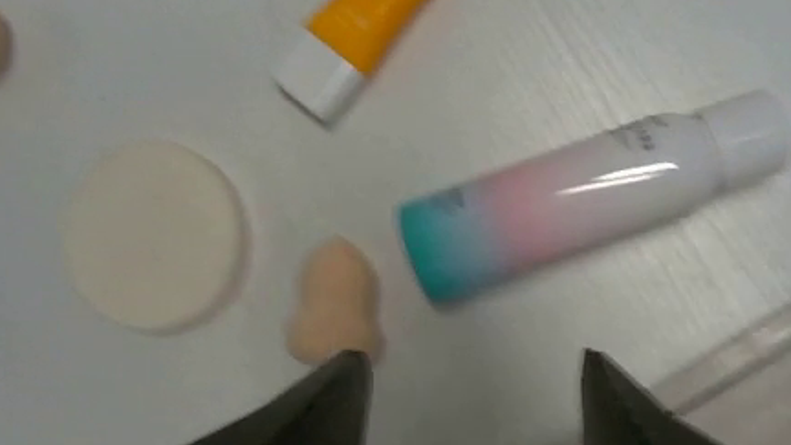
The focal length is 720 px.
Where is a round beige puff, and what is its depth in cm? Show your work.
Position in the image: (156, 231)
Edges: (114, 321), (198, 154)
Size in pixels = sqrt((198 - 114)^2 + (321 - 154)^2) = 187 px
Physical size: about 8.7 cm
Depth = focal length * physical size / size in pixels = 720 * 8.7 / 187 = 33.5 cm
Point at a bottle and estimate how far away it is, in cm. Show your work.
Position in the image: (636, 176)
Edges: (408, 259), (788, 124)
Size in pixels = sqrt((788 - 408)^2 + (259 - 124)^2) = 403 px
Physical size: about 16.1 cm
Depth = focal length * physical size / size in pixels = 720 * 16.1 / 403 = 28.8 cm
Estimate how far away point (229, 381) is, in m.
0.339
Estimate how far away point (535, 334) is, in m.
0.325
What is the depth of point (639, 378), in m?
0.322
